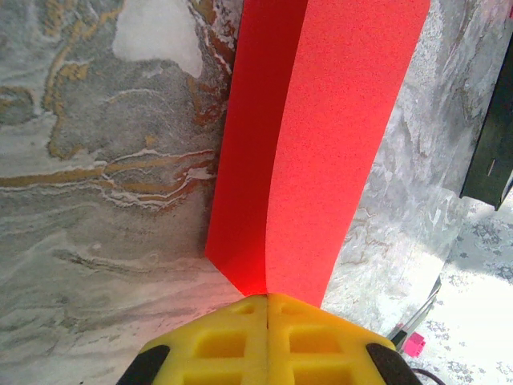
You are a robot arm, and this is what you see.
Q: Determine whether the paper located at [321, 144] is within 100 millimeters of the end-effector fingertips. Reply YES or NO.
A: YES
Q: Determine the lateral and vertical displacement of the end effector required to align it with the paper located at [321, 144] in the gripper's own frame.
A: right 16 millimeters, up 45 millimeters
